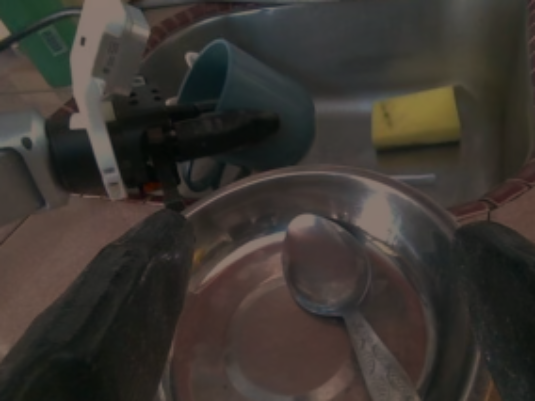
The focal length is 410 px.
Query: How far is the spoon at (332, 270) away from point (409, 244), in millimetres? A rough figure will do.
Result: 37 millimeters
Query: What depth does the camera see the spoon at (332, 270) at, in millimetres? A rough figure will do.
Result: 185 millimeters
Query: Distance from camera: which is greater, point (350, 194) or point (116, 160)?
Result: Point (116, 160)
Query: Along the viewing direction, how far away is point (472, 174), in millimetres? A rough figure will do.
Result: 387 millimeters
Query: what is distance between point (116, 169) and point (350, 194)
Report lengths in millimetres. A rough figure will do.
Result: 134 millimeters
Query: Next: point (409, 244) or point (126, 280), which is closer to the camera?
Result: Point (126, 280)
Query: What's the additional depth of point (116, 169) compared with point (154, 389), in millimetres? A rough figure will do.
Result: 158 millimeters
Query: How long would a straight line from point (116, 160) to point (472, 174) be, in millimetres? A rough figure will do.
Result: 321 millimeters
